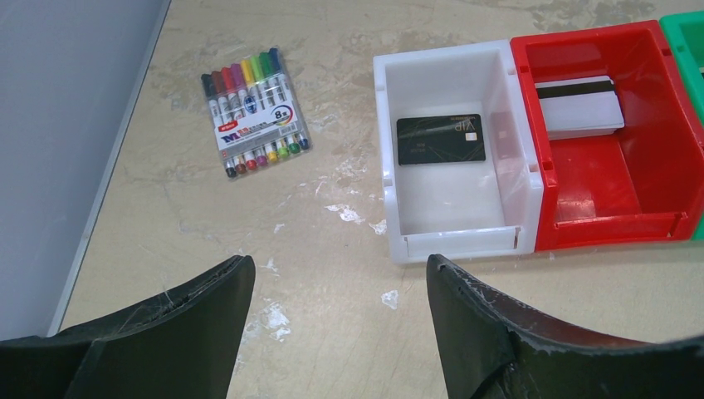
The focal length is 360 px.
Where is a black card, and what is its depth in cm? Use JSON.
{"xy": [438, 139], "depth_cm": 36.8}
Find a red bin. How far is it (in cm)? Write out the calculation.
Location: (624, 176)
Edge pixels: (600, 28), (626, 242)
Span in pixels = √((626 - 600)² + (242 - 28)²) = 216 px
Actual span ≈ 18.2 cm
Distance from the camera = focal length × actual span / span in pixels = 360 × 18.2 / 216 = 30.3 cm
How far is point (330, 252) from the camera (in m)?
0.351
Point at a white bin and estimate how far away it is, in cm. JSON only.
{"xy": [462, 205], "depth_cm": 34.7}
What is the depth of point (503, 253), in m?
0.300
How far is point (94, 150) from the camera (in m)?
0.440
